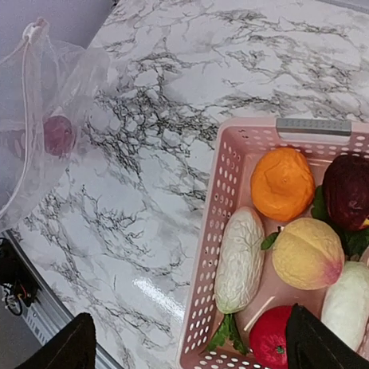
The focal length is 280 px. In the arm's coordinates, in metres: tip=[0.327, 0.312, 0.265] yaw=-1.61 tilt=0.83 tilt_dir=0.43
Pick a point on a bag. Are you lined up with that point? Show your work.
Bag: at (18, 135)
Going straight down, the gripper lands at: (277, 278)
Gap right in the picture: about -0.202 m
Gap up in the picture: about 0.141 m
Picture right, in the arm's axes = (cos(yaw), sin(yaw)) = (cos(-1.61), sin(-1.61)) = (-0.039, -0.999)
Picture up, in the arm's axes = (-sin(yaw), cos(yaw)) = (0.999, -0.039)
Move = gap right * picture right + gap up * picture up = -0.202 * (-0.039, -0.999) + 0.141 * (0.999, -0.039) = (0.149, 0.196) m
Target = tip + move = (0.327, 0.312) + (0.149, 0.196) = (0.476, 0.508) m
Length of the move = sqrt(0.149^2 + 0.196^2) = 0.246 m
Lined up (within 0.02 m)? 0.246 >= 0.02, so no
